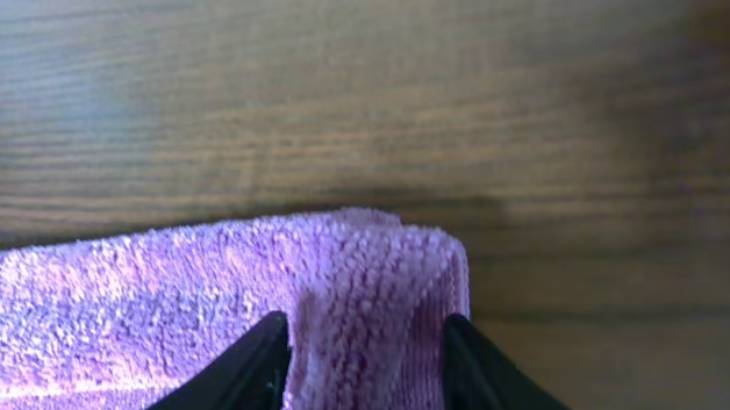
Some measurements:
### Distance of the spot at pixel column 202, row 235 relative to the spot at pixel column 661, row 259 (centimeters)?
13.5 cm

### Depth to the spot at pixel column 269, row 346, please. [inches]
3.0 in

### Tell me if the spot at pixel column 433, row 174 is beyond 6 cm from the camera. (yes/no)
Yes

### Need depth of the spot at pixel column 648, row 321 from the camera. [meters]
0.100 m

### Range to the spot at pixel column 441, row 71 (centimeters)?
13.8 cm

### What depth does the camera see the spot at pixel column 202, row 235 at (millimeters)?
121 mm

